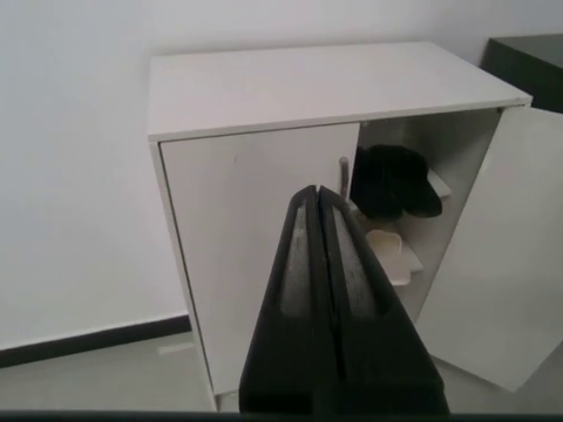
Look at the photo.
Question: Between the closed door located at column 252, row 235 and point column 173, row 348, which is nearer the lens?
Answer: The closed door located at column 252, row 235.

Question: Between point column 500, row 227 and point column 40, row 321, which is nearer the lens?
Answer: Point column 500, row 227.

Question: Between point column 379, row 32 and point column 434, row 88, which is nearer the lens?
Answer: Point column 434, row 88.

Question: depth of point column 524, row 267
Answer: 30.5 inches.

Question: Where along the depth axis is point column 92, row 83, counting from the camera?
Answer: 29.3 inches.

